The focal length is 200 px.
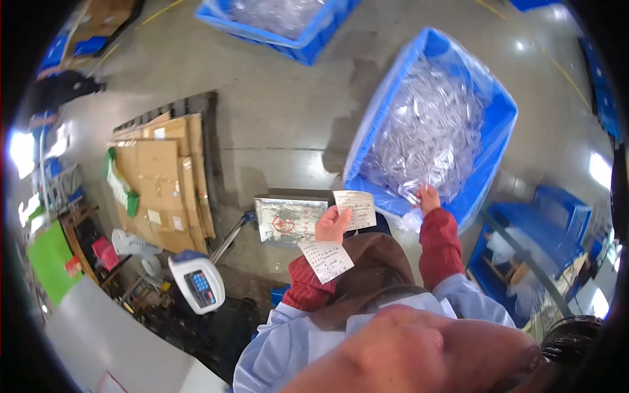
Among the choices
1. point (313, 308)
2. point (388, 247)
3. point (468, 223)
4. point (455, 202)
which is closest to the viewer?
point (313, 308)

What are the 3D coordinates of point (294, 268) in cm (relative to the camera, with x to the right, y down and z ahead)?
(-4.7, 13.3, 35.7)

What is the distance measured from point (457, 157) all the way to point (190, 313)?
212.1 cm

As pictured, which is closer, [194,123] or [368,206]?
[368,206]

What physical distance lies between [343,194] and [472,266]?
166.0 centimetres

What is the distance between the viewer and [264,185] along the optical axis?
3.775ft

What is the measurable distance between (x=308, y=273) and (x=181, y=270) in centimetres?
49.4

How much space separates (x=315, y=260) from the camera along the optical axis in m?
0.358

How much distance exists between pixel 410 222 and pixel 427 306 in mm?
577

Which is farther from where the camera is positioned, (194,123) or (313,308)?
(194,123)

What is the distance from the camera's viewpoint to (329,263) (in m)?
0.357

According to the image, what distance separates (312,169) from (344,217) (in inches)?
29.13

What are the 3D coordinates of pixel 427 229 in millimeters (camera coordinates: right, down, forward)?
(277, 82, 461)

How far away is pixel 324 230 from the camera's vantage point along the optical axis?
0.368 metres

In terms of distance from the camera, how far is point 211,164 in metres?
1.019

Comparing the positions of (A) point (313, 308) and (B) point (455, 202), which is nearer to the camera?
(A) point (313, 308)

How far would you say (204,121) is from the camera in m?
0.930

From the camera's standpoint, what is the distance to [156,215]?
103.1 centimetres

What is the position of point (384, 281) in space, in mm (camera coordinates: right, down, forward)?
(171, 222, 477)

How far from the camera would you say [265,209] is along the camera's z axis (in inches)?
43.10

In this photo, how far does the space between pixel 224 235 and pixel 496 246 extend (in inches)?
72.75

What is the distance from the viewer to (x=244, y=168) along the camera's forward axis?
114.1 centimetres

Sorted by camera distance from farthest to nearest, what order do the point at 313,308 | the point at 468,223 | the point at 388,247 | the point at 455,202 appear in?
the point at 455,202
the point at 468,223
the point at 388,247
the point at 313,308
